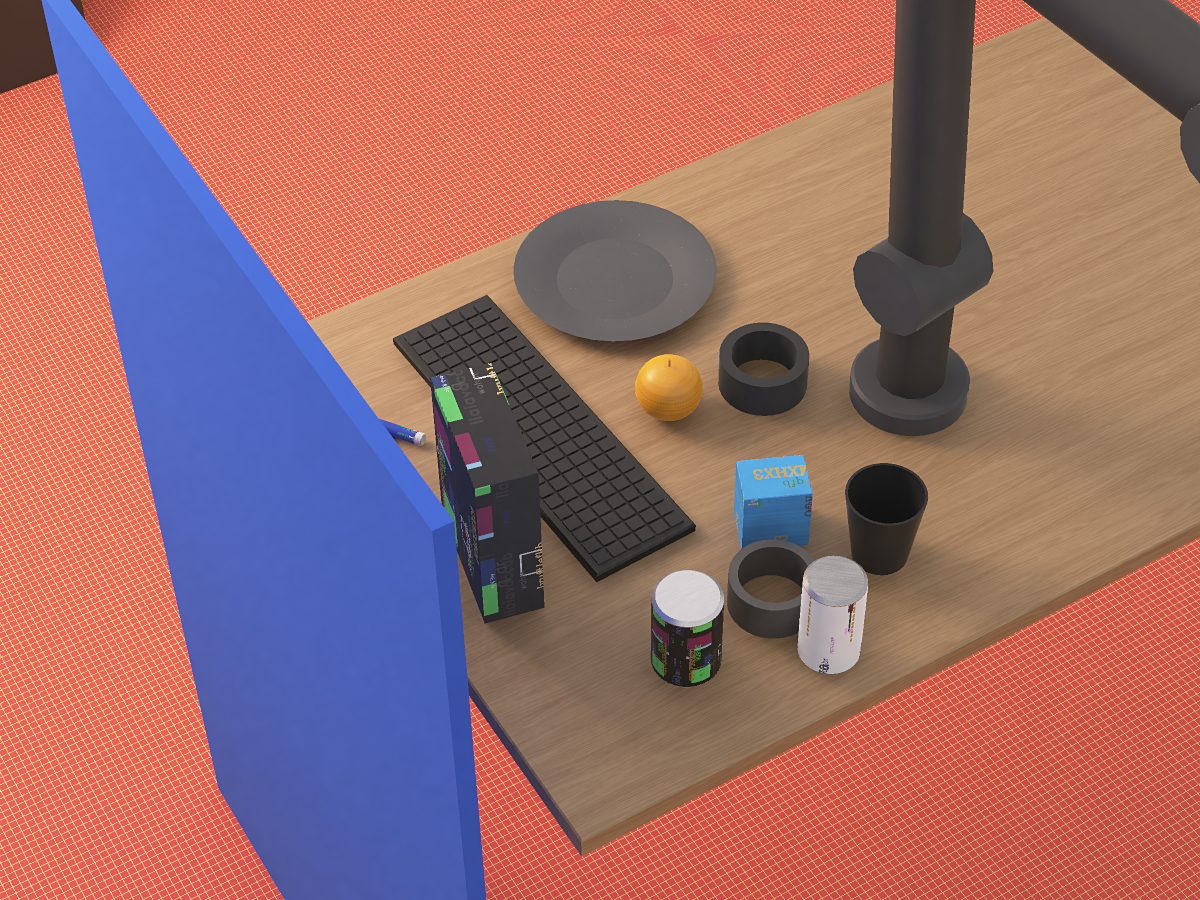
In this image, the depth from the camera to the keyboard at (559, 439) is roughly 2.74 m.
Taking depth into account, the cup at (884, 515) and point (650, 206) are 0.57 m apart.
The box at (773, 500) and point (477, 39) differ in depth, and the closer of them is the box at (773, 500).
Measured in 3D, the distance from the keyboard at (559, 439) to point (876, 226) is 0.53 m.
